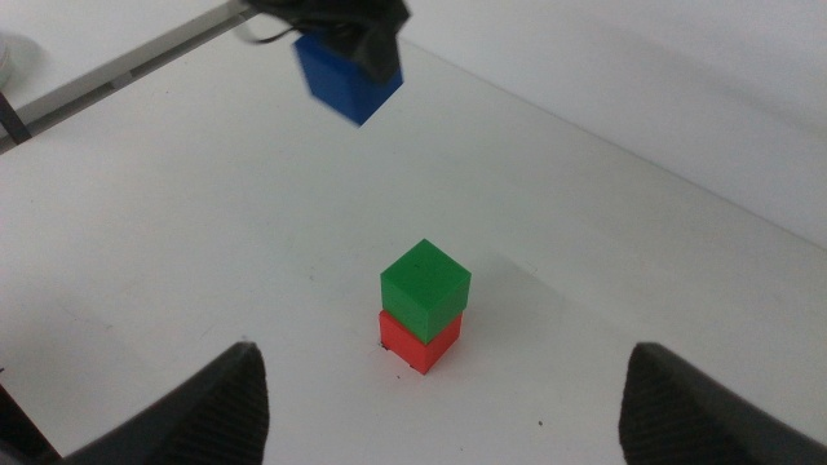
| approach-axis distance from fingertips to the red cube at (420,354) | 312 mm |
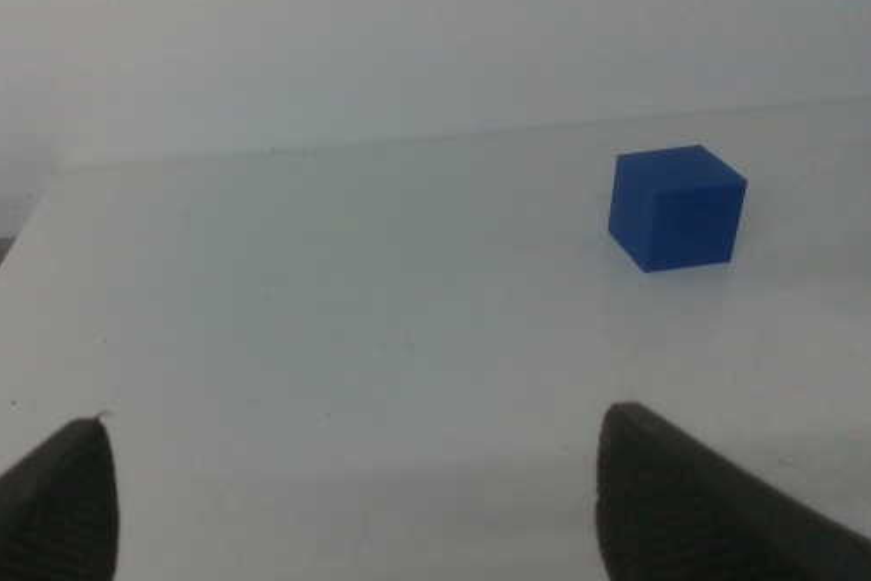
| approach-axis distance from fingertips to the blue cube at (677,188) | 296 mm |
